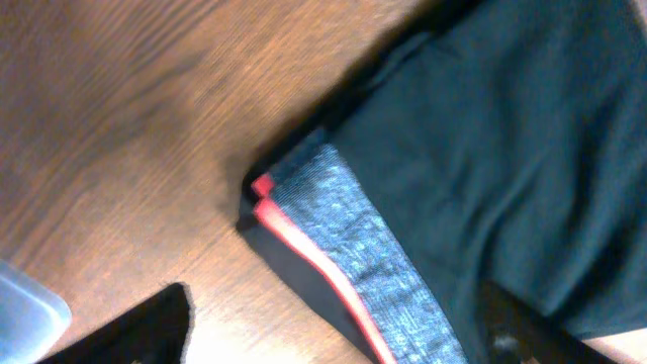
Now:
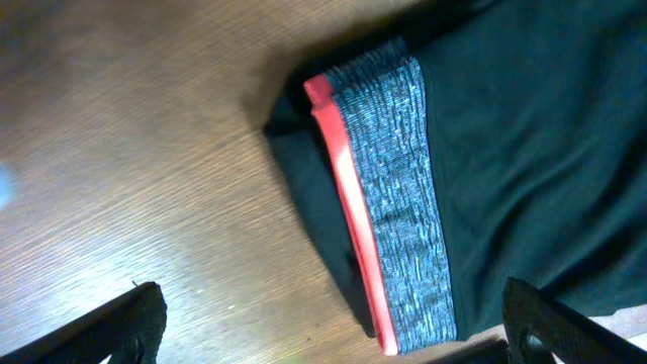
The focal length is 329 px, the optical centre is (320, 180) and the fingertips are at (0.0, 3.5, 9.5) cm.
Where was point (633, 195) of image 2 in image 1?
[603, 202]
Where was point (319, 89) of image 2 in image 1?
[263, 187]
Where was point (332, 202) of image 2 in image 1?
[313, 273]
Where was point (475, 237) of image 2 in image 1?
[457, 275]
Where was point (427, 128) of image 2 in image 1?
[366, 194]
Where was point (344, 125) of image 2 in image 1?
[285, 215]
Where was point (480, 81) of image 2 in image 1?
[401, 140]
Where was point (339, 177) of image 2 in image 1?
[303, 254]
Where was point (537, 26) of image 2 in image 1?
[433, 84]
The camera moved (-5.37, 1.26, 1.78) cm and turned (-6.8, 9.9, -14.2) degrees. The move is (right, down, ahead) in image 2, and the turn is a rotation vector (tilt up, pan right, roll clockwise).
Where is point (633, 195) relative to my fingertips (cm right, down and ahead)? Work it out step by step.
In image 1: (603, 202)
Lens distortion: small
Corrected for the turn = (603, 202) rotated by (6.8, -9.9, 14.2) degrees = (507, 217)
Parallax in x = 507 - 633 = -126 px
Pixels from centre = 507 - 320 = 187 px
Depth = (focal length * move right - pixels from centre * move ahead) / parallax = (329 * (-5.37) - 187 * 1.78) / (-126) = (-1766.73 - 332.86) / (-126) = -2099.59 / (-126) = 16.7 cm
Right of the camera: about 16.1 cm
Down from the camera: about 0.8 cm
Offset = (right, down, depth) - fingertips = (16.1, 0.8, 16.7) - (0.0, 3.5, 9.5) = (16.1, -2.7, 7.2) cm
Would closing now pinch that exact spot? no
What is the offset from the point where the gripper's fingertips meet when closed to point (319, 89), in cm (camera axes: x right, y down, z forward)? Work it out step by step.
In image 1: (263, 187)
Lens distortion: small
Corrected for the turn = (263, 187) rotated by (6.8, -9.9, 14.2) degrees = (207, 125)
Parallax in x = 207 - 319 = -112 px
Pixels from centre = 207 - 320 = -113 px
Depth = (focal length * move right - pixels from centre * move ahead) / parallax = (329 * (-5.37) - (-113) * 1.78) / (-112) = (-1766.73 - (-201.14)) / (-112) = -1565.59 / (-112) = 14.0 cm
Right of the camera = (x - centre x) * depth / focal length = (319 - 320) * 14.0 / 329 = 0.0 cm
Down from the camera = (y - centre y) * depth / focal length = (89 - 180) * 14.0 / 329 = -3.9 cm
Offset = (right, down, depth) - fingertips = (0.0, -3.9, 14.0) - (0.0, 3.5, 9.5) = (0.0, -7.4, 4.5) cm
Would closing now pinch that exact spot? no
